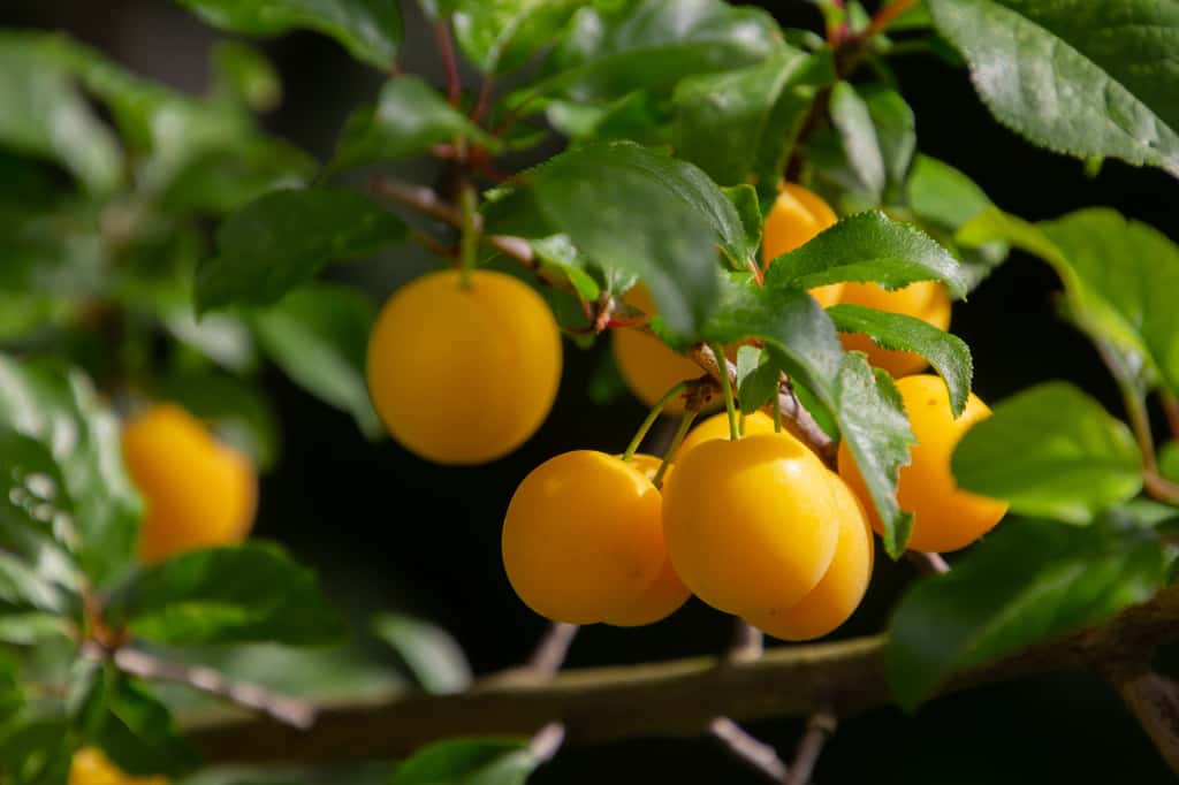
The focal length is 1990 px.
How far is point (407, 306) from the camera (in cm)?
28.6
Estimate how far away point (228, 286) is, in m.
0.286
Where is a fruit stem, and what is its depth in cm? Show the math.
Pixel: (469, 233)
Edge pixels: (465, 288), (470, 183)
Apparent span = √((470 − 465)² + (288 − 183)²) = 105 px
Actual span ≈ 1.5 cm
Distance from the camera = focal length × actual span ÷ apparent span = 1990 × 1.5 ÷ 105 = 28.4 cm
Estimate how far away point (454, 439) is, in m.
0.288
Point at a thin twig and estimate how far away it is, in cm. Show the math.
Pixel: (212, 686)
Edge pixels: (88, 648), (313, 717)
Apparent span = √((313 − 88)² + (717 − 648)²) = 235 px
Actual span ≈ 4.0 cm
Distance from the camera = focal length × actual span ÷ apparent span = 1990 × 4.0 ÷ 235 = 33.9 cm
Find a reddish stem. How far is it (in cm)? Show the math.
Pixel: (448, 61)
Edge pixels: (440, 18), (456, 105)
Apparent span = √((456 − 440)² + (105 − 18)²) = 88 px
Actual span ≈ 1.4 cm
Distance from the camera = focal length × actual span ÷ apparent span = 1990 × 1.4 ÷ 88 = 31.7 cm
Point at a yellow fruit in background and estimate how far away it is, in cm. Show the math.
Pixel: (464, 364)
Edge pixels: (385, 424), (545, 305)
Apparent span = √((545 − 385)² + (424 − 305)²) = 199 px
Actual span ≈ 2.9 cm
Distance from the camera = focal length × actual span ÷ apparent span = 1990 × 2.9 ÷ 199 = 29.0 cm
